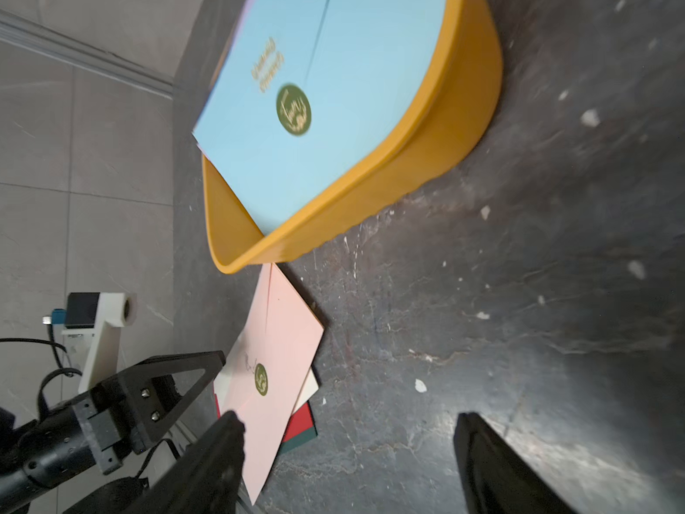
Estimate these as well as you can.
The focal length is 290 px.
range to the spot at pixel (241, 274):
369 mm
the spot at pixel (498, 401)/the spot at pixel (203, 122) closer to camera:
the spot at pixel (498, 401)
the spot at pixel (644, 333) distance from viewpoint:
98 mm
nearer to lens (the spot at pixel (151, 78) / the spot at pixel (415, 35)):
the spot at pixel (415, 35)
